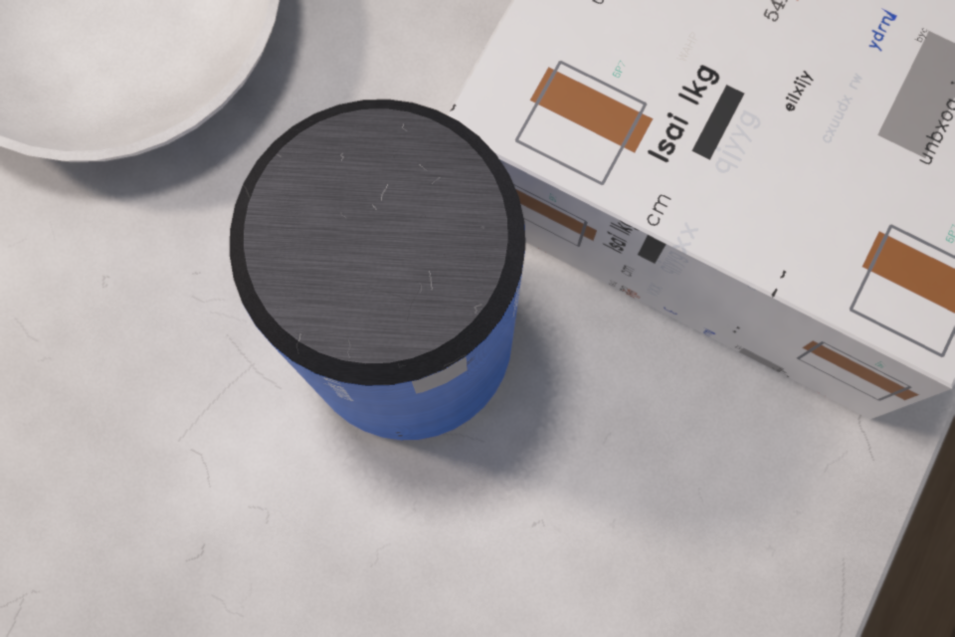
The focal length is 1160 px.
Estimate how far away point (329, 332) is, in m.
0.250
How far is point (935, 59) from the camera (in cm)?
32.1
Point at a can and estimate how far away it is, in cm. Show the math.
Location: (384, 263)
Endpoints: (287, 360), (500, 159)
Span in pixels = sqrt((500 - 287)^2 + (360 - 159)^2) = 293 px
Physical span ≈ 6.5 cm
Distance from the camera = focal length * physical span / span in pixels = 1160 * 6.5 / 293 = 25.7 cm
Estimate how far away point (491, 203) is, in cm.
25.6
